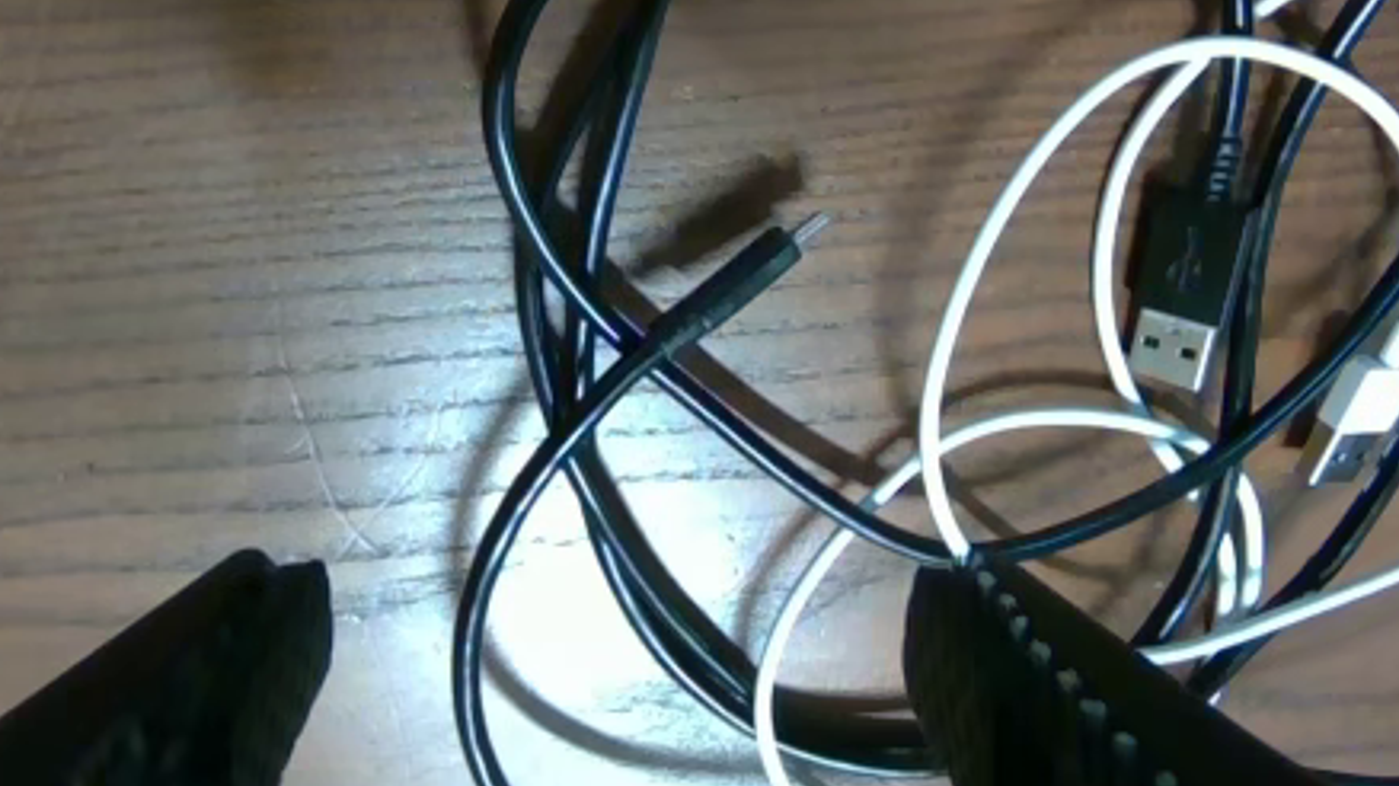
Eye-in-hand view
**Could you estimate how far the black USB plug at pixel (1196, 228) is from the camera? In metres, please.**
0.173 metres

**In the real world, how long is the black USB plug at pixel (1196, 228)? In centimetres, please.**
3.5 centimetres

